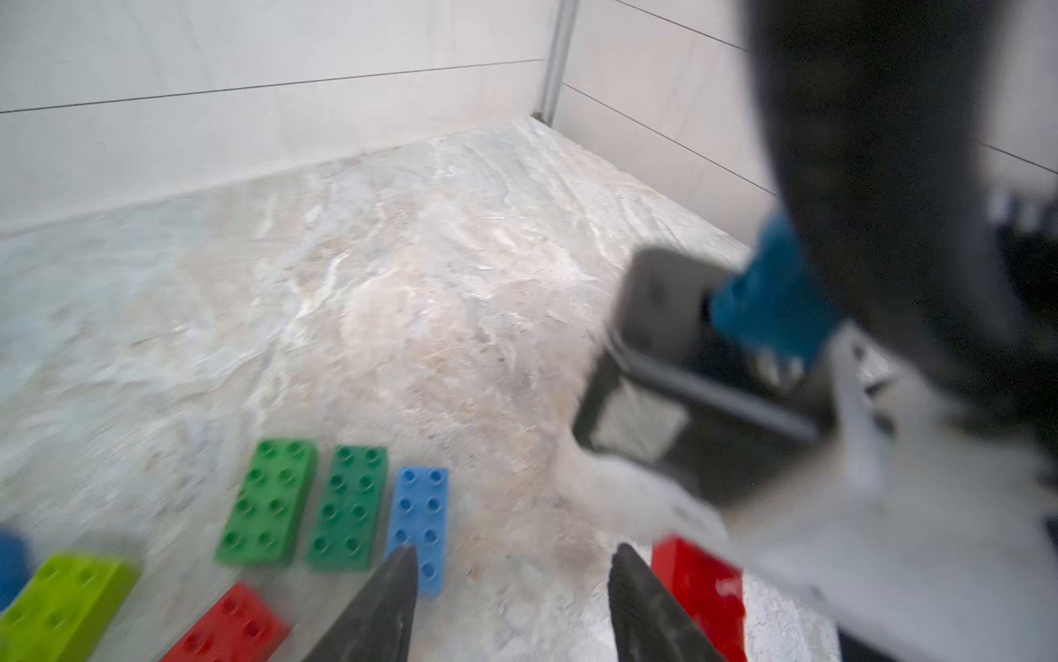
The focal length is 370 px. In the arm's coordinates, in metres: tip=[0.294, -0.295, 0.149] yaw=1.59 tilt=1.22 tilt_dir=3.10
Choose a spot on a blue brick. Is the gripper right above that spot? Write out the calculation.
Blue brick: at (416, 516)
Spot straight below the gripper: (472, 634)
Error right in the picture: about -0.036 m
Error up in the picture: about 0.049 m
Picture right, in the arm's axes = (cos(yaw), sin(yaw)) = (cos(1.59), sin(1.59)) = (-0.019, 1.000)
Picture up, in the arm's axes = (-sin(yaw), cos(yaw)) = (-1.000, -0.019)
Move = error right * picture right + error up * picture up = -0.036 * (-0.019, 1.000) + 0.049 * (-1.000, -0.019) = (-0.048, -0.037) m
Target = tip + move = (0.294, -0.295) + (-0.048, -0.037) = (0.246, -0.332) m
Length of the move = sqrt((-0.048)^2 + (-0.037)^2) = 0.061 m
Lined up (within 0.02 m)? 0.061 >= 0.02, so no
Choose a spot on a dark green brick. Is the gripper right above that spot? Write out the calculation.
Dark green brick: at (354, 486)
Spot straight below the gripper: (472, 634)
Error right in the picture: about -0.074 m
Error up in the picture: about 0.061 m
Picture right, in the arm's axes = (cos(yaw), sin(yaw)) = (cos(1.59), sin(1.59)) = (-0.019, 1.000)
Picture up, in the arm's axes = (-sin(yaw), cos(yaw)) = (-1.000, -0.019)
Move = error right * picture right + error up * picture up = -0.074 * (-0.019, 1.000) + 0.061 * (-1.000, -0.019) = (-0.060, -0.075) m
Target = tip + move = (0.294, -0.295) + (-0.060, -0.075) = (0.234, -0.370) m
Length of the move = sqrt((-0.060)^2 + (-0.075)^2) = 0.096 m
Lined up (within 0.02 m)? 0.096 >= 0.02, so no
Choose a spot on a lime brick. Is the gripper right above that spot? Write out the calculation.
Lime brick: at (90, 577)
Spot straight below the gripper: (472, 634)
Error right in the picture: about -0.178 m
Error up in the picture: about 0.014 m
Picture right, in the arm's axes = (cos(yaw), sin(yaw)) = (cos(1.59), sin(1.59)) = (-0.019, 1.000)
Picture up, in the arm's axes = (-sin(yaw), cos(yaw)) = (-1.000, -0.019)
Move = error right * picture right + error up * picture up = -0.178 * (-0.019, 1.000) + 0.014 * (-1.000, -0.019) = (-0.011, -0.178) m
Target = tip + move = (0.294, -0.295) + (-0.011, -0.178) = (0.283, -0.473) m
Length of the move = sqrt((-0.011)^2 + (-0.178)^2) = 0.178 m
Lined up (within 0.02 m)? 0.178 >= 0.02, so no
